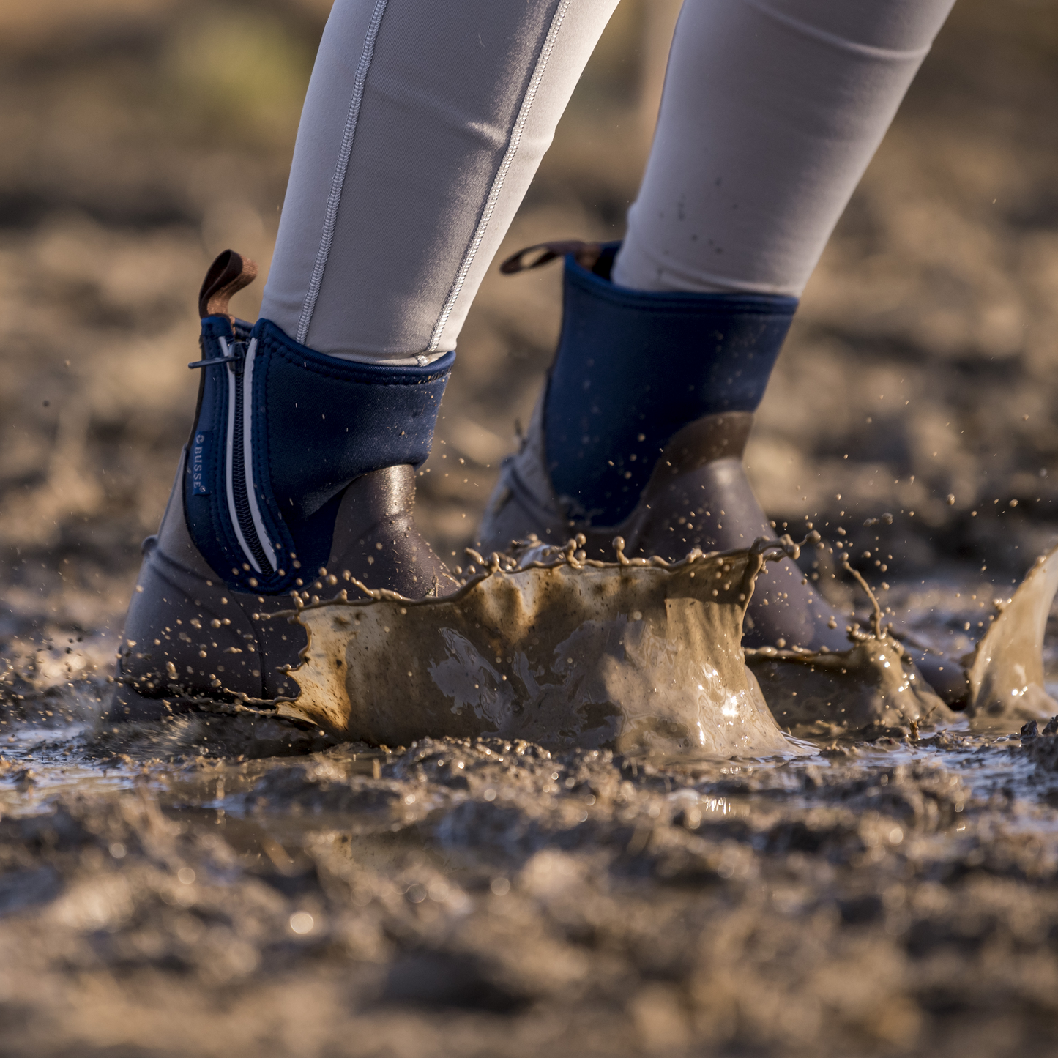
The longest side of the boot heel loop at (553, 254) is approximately 5.7 centimetres.
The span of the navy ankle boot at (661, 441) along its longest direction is 32.2 centimetres.
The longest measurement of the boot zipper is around 10.7 centimetres.
